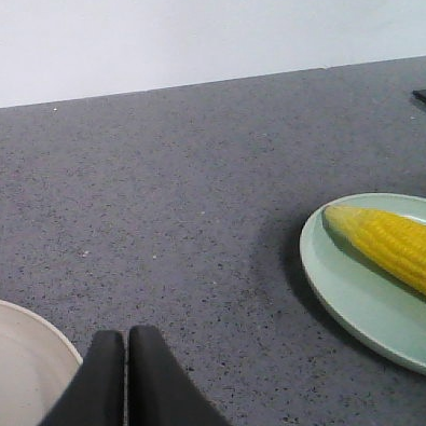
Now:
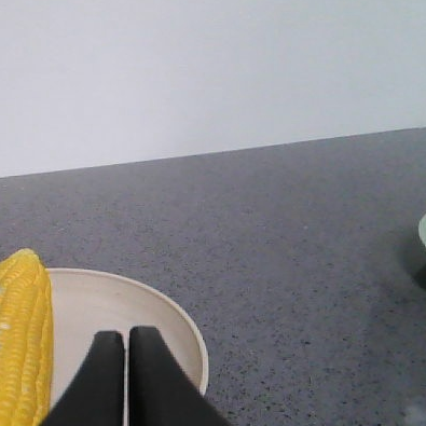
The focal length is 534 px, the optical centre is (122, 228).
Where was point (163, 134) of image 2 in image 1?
[69, 73]
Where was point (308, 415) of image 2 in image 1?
out of view
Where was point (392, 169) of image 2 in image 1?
[291, 130]
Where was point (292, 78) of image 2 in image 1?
[207, 15]
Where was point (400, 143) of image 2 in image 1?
[304, 91]
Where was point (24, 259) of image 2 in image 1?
out of view
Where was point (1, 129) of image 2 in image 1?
out of view
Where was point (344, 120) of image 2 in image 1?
[254, 59]
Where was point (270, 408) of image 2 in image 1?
out of view
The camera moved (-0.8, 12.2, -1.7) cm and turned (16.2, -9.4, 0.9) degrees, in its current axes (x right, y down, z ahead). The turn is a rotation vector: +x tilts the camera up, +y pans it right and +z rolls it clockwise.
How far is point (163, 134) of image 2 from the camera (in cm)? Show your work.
Match in image 1: (69, 73)
Lens distortion: small
With the camera's turn undone = (69, 73) rotated by (-16.2, 9.4, -0.9) degrees = (157, 229)
Shift in y = 229 - 134 = 95 px
Pixels from centre = 229 - 228 = 1 px
Depth = (focal length × move down - pixels from centre × move ahead) / shift = (534 × 12.2 - 1 × (-1.7)) / 95 = (6514.8 - (-1.7)) / 95 = 6516.5 / 95 = 68.6 cm
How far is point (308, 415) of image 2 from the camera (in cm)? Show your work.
Match in image 1: out of view, so can't triangulate
Depth ≈ 27.6 cm
